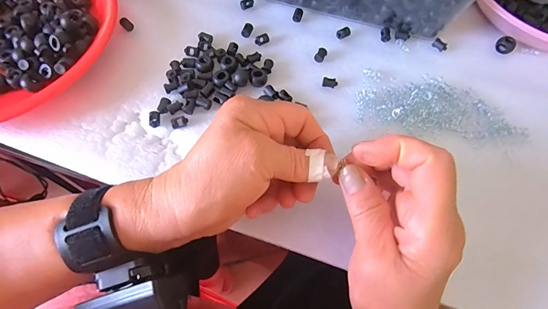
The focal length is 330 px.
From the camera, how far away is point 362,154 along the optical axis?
0.655ft

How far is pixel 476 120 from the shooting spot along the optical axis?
12.24 inches

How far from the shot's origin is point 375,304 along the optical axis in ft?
0.611

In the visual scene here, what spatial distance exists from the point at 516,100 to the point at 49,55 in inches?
17.59

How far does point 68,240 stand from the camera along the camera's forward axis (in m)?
0.195

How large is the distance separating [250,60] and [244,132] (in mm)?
158

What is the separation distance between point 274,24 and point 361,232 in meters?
0.255

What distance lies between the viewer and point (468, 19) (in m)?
0.365

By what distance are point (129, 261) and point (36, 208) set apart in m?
0.070

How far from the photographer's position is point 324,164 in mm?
217

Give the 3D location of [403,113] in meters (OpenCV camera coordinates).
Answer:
(0.122, -0.039, 0.312)

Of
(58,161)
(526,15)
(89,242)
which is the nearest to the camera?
(89,242)

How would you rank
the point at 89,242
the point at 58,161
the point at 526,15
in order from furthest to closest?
the point at 526,15 > the point at 58,161 > the point at 89,242

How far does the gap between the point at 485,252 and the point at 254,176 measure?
0.200 metres

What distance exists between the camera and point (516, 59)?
35.0 cm

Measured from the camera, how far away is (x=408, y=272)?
17.5 centimetres

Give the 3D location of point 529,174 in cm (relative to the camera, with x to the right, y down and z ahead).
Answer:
(22.0, 1.7, 28.6)

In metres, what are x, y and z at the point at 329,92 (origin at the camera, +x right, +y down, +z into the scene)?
(0.055, -0.061, 0.326)

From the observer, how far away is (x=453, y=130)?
0.306 m

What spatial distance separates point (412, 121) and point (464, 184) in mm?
70

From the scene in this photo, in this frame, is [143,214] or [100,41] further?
[100,41]

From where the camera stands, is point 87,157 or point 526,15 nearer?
point 87,157
